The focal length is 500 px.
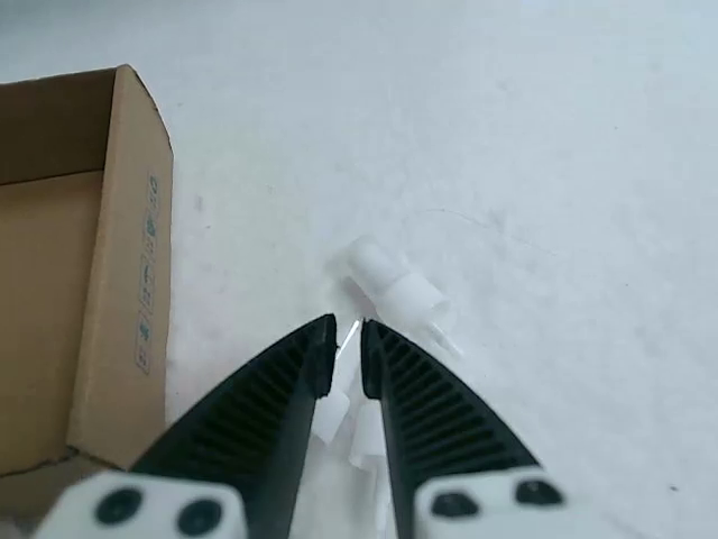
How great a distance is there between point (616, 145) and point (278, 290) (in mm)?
180

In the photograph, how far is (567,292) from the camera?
0.206m

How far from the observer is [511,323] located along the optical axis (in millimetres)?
198

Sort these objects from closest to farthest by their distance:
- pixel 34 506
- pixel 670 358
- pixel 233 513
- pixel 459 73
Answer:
pixel 233 513 < pixel 34 506 < pixel 670 358 < pixel 459 73

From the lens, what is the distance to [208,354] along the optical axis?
0.634 feet

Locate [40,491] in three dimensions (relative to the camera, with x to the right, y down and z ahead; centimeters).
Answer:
(-8.8, 6.0, 13.6)

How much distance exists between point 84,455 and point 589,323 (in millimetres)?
174

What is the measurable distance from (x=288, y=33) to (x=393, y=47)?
0.213ft

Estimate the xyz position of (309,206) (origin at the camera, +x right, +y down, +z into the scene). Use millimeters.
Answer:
(-27, -29, 233)

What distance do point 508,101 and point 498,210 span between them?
0.077 meters

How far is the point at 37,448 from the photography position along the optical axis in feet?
0.571

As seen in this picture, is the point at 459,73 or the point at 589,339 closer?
the point at 589,339

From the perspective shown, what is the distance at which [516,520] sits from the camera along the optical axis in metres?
0.072

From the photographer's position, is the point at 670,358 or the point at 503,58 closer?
the point at 670,358

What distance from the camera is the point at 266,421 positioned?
96 mm

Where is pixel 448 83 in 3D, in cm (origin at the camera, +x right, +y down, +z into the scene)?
(4.4, -10.3, 28.1)

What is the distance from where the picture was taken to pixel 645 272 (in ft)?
0.691

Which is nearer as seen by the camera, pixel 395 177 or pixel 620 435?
pixel 620 435

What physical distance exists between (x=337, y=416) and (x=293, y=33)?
23.8cm

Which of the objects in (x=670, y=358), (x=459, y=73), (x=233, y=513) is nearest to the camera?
(x=233, y=513)

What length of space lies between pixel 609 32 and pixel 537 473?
0.309 m

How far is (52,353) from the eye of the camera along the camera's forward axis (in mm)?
194

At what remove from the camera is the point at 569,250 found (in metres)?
0.217
